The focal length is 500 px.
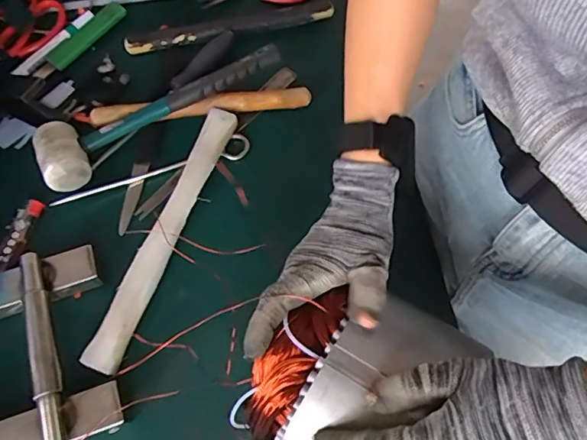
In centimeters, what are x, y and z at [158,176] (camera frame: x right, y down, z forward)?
(-15.0, -4.9, 55.3)

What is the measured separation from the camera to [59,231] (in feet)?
1.688

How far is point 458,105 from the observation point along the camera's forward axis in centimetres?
40.8

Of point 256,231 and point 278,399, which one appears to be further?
point 256,231

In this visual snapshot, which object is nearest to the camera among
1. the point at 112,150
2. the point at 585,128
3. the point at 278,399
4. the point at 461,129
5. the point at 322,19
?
the point at 585,128

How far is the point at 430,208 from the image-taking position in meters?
0.521

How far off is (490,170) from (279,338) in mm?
201

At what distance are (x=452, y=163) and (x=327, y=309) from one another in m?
0.185

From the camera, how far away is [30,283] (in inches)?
18.15

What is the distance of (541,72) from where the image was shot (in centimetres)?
27.3

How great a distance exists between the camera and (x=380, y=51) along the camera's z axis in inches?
14.59

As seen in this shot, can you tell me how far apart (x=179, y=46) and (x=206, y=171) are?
0.185 meters

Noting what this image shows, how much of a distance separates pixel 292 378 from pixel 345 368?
0.126 ft

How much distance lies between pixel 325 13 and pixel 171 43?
0.198m

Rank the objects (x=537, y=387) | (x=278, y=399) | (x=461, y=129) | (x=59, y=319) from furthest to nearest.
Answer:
(x=59, y=319) > (x=461, y=129) > (x=278, y=399) > (x=537, y=387)

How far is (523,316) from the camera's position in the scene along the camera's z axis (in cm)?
45.9

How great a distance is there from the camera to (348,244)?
362mm

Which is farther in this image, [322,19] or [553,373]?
[322,19]

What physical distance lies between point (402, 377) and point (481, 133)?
19.6cm

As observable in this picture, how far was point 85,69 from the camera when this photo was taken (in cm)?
61.3

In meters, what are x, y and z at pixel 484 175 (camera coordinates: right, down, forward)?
(0.149, -0.035, 0.388)

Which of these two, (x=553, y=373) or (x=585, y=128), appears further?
(x=553, y=373)

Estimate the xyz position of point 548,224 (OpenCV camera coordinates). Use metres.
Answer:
(0.178, 0.003, 0.347)
